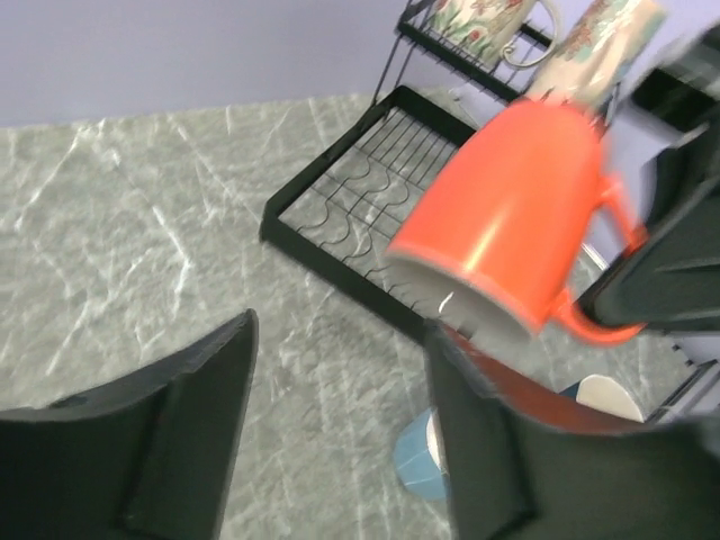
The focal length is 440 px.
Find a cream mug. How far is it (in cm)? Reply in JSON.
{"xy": [596, 55], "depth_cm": 48.1}
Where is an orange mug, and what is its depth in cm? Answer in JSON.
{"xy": [488, 244], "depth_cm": 17.8}
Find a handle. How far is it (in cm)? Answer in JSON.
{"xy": [566, 312], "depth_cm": 19.0}
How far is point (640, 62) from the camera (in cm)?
68.0
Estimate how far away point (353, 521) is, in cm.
42.5
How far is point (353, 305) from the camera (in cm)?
56.1
